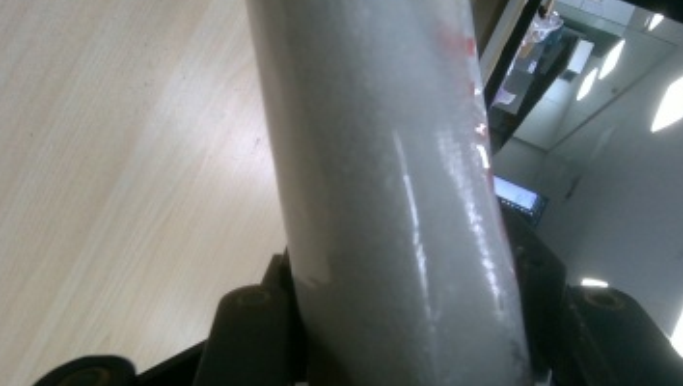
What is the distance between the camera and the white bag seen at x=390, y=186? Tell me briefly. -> The white bag seen at x=390, y=186 sits 6.4 cm from the camera.
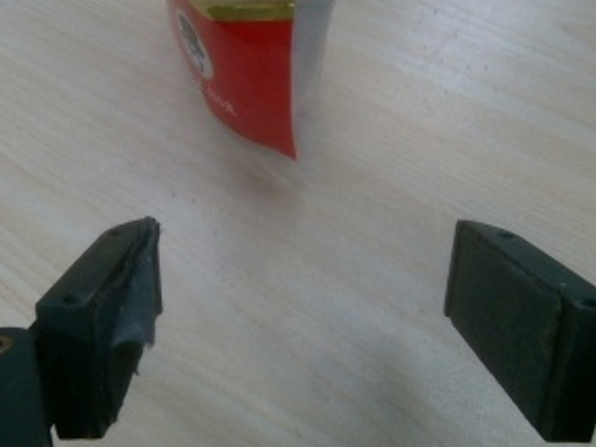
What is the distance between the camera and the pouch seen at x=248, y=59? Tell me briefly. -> The pouch seen at x=248, y=59 sits 12.0 cm from the camera.
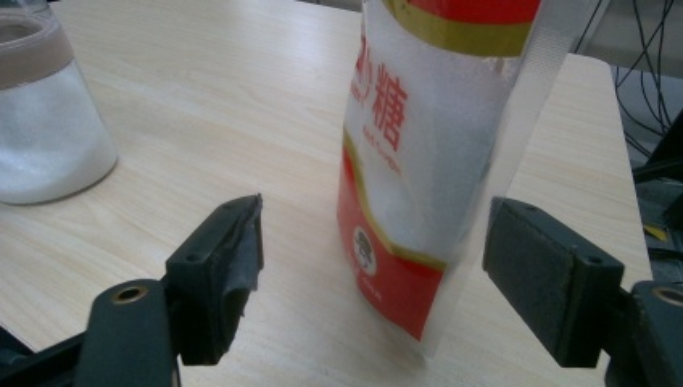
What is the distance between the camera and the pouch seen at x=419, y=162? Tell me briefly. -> The pouch seen at x=419, y=162 sits 10.9 cm from the camera.
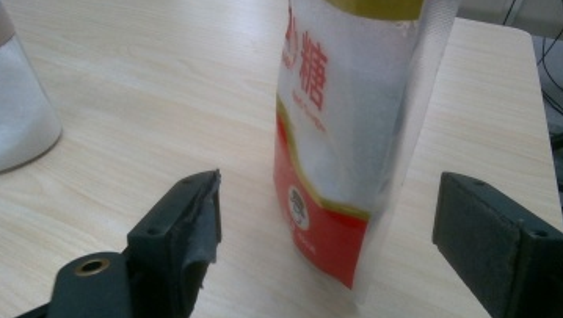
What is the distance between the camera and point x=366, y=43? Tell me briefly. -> Point x=366, y=43 sits 9.7 cm from the camera.
